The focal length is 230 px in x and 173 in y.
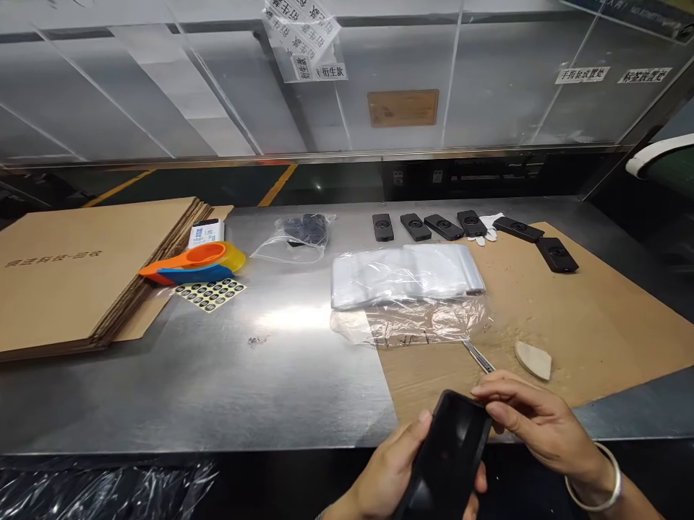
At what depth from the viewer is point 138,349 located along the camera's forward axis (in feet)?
1.699

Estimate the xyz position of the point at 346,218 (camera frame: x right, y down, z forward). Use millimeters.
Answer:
(2, -153, 658)

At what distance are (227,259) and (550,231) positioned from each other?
0.766m

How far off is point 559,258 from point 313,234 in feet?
1.825

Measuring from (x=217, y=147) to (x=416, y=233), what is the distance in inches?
20.93

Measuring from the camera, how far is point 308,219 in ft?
2.054

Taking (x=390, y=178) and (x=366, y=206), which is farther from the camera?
(x=390, y=178)

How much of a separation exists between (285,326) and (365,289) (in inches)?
6.83

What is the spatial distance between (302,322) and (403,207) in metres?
0.472

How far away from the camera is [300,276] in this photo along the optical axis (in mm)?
554

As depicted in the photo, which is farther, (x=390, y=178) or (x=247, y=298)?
(x=390, y=178)

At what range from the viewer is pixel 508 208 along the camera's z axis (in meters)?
0.583

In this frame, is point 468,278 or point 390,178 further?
point 390,178

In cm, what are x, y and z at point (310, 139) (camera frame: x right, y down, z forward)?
(-7.8, -37.2, 56.5)

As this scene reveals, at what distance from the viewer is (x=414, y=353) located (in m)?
0.368

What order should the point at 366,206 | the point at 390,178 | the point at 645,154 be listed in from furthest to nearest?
the point at 390,178
the point at 366,206
the point at 645,154

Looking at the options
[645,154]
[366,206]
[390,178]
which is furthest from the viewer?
[390,178]

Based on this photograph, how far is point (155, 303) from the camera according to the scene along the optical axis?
589 millimetres

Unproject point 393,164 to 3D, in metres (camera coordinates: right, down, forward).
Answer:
(0.178, -0.476, 0.847)

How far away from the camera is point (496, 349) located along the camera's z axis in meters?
0.340

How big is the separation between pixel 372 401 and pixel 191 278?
1.655ft

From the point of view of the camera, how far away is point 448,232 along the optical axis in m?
0.537

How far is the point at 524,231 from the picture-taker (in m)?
0.484
